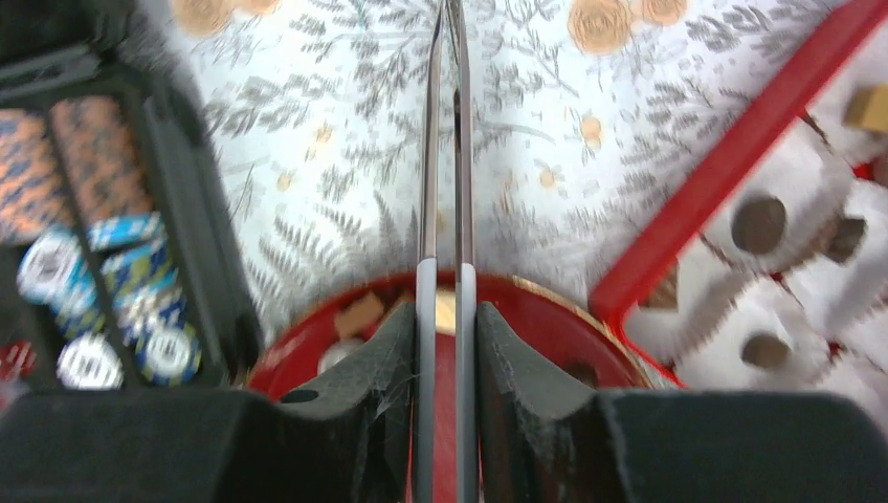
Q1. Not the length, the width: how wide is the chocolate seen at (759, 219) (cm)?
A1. The chocolate seen at (759, 219) measures 3.1 cm across.

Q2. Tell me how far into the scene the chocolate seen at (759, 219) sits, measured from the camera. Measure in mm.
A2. The chocolate seen at (759, 219) sits 276 mm from the camera.

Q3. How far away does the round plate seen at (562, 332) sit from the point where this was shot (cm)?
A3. The z-distance from the camera to the round plate seen at (562, 332) is 30.5 cm.

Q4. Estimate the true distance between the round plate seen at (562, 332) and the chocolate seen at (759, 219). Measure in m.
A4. Going straight from the round plate seen at (562, 332) to the chocolate seen at (759, 219) covers 0.139 m.

